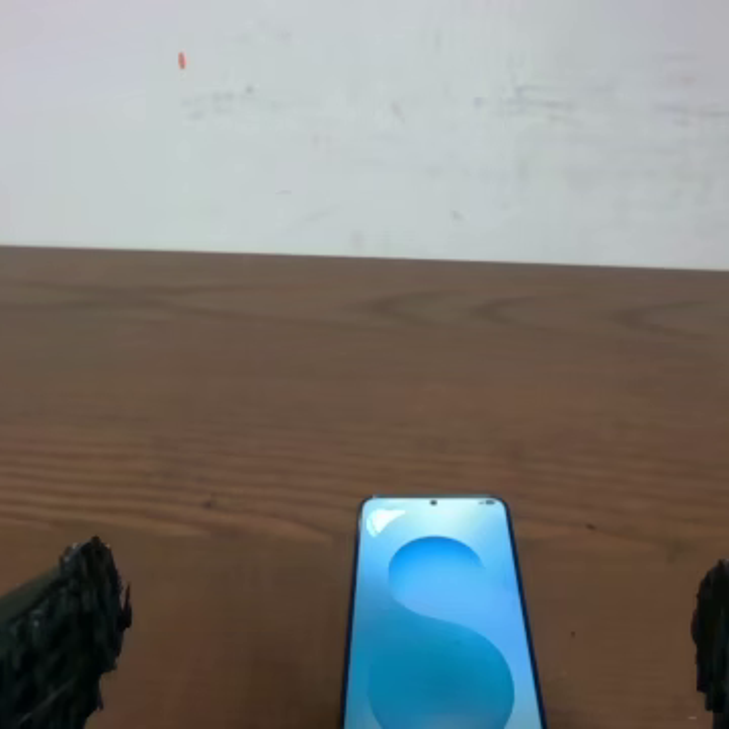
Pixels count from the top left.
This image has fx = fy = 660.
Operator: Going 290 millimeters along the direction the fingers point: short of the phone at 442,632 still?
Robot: No.
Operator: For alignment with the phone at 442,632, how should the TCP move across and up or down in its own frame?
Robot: The in-plane displacement from the gripper axis to the phone at 442,632 amounts to 0.014 meters right and 0.149 meters down.
